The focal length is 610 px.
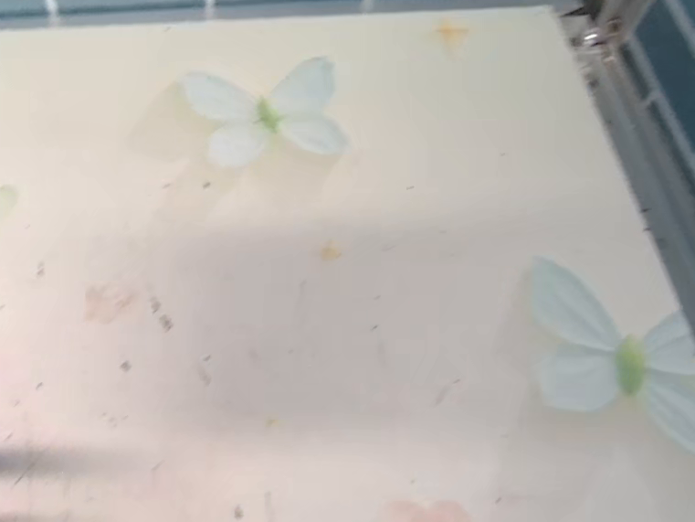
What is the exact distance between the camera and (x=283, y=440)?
12.26 inches

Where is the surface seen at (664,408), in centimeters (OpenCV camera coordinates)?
(14.9, 7.0, 36.8)

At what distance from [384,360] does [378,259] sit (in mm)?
59

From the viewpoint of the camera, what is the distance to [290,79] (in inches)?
17.07

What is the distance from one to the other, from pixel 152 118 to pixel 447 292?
0.681 feet

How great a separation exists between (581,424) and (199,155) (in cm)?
24.9

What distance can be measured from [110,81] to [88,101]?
22 mm

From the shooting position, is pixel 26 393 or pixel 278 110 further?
pixel 278 110

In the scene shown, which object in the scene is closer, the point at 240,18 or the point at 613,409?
the point at 613,409

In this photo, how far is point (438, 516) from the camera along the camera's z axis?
312 mm

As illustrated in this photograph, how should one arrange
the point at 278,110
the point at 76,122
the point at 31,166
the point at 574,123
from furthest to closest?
the point at 574,123 → the point at 278,110 → the point at 76,122 → the point at 31,166

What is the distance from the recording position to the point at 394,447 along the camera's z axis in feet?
1.06

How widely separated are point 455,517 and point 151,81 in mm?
306

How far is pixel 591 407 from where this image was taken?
35.9 cm

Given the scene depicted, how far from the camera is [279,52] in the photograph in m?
0.45

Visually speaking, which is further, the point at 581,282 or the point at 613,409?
the point at 581,282

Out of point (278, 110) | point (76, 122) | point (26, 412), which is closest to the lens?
point (26, 412)

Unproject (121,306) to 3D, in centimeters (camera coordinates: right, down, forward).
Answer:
(-12.5, 2.4, 32.6)

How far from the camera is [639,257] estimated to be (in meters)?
0.41

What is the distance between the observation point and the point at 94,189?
360mm

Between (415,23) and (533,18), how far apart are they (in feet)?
0.27

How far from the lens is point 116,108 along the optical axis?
0.39 m

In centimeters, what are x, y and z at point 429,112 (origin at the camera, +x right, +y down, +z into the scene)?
(4.7, -9.0, 44.1)
